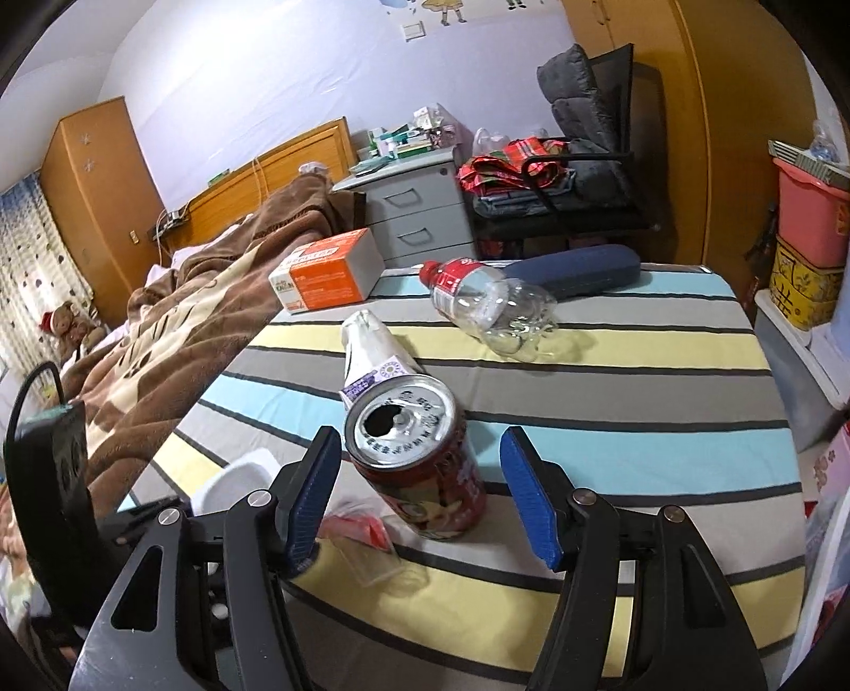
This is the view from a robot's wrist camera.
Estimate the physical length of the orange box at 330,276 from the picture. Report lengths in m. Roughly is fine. 0.15
